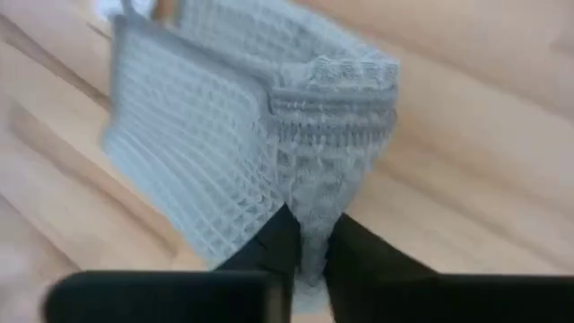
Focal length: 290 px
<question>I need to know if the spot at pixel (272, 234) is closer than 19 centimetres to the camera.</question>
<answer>Yes.</answer>
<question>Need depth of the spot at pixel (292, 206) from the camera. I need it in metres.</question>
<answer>Maybe 0.089 metres.</answer>
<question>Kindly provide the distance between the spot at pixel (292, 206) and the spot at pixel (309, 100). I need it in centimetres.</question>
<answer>That's roughly 3.3 centimetres.</answer>
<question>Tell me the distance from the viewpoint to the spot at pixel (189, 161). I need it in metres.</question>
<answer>Its depth is about 0.179 metres.</answer>
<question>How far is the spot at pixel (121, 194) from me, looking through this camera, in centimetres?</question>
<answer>Approximately 22.4 centimetres.</answer>
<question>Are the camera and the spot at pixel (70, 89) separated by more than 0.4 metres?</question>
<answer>No.</answer>
